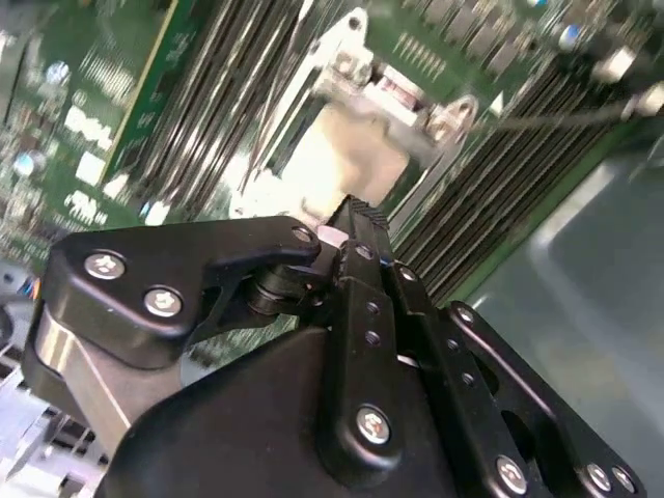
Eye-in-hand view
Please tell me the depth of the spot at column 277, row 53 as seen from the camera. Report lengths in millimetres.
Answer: 163
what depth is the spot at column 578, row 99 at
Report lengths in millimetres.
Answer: 164
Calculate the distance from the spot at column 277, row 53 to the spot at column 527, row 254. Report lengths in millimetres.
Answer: 143
